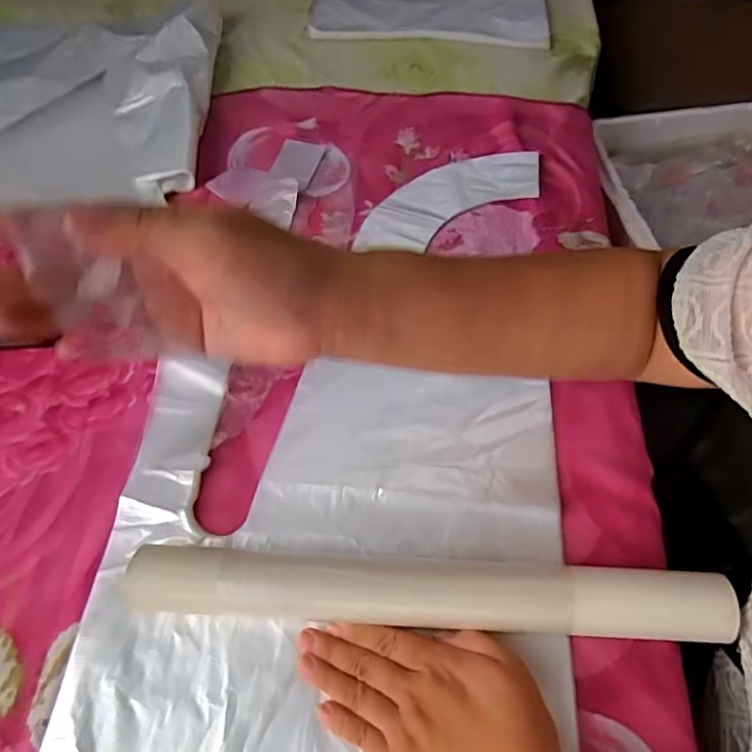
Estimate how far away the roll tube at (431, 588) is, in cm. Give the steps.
Edges: (123, 576), (739, 608)
True size ≈ 38.2 cm
Apparent size = √((739 - 123)² + (608 - 576)²) = 617 px
Focal length ≈ 550 px
Distance from the camera = focal length × true size / apparent size = 550 × 38.2 / 617 = 34.1 cm
